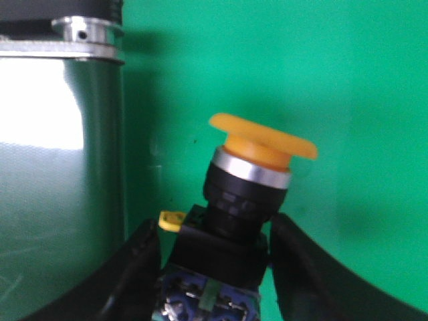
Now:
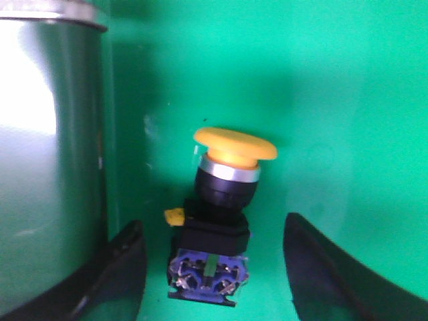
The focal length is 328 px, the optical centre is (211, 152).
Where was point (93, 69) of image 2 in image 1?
[114, 96]
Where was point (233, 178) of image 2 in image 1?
moved
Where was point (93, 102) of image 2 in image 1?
[114, 122]
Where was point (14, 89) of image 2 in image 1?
[53, 112]
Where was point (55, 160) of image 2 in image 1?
[84, 168]
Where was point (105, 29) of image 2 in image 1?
[123, 63]
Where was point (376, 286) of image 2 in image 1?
on the gripper
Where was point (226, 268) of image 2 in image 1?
moved
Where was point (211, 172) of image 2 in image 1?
moved
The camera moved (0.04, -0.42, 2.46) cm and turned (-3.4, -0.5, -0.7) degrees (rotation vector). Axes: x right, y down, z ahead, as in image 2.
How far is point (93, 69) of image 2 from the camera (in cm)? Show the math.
Match in image 1: (114, 96)
Lens distortion: small
Corrected for the turn = (114, 96) rotated by (3.4, 0.5, 0.7) degrees = (117, 75)
Disparity in x = 117 − 93 = 24 px
Pixels from centre = 117 − 211 = -94 px
Depth = (focal length × move right − pixels from centre × move ahead) / disparity = (328 × 0.04 − (-94) × 2.46) / 24 = (13.12 − (-231.24)) / 24 = 244.36 / 24 = 10.2 cm
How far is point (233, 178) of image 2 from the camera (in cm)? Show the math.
Match in image 1: it moved, so can't triangulate
Depth by eye ≈ 13.2 cm
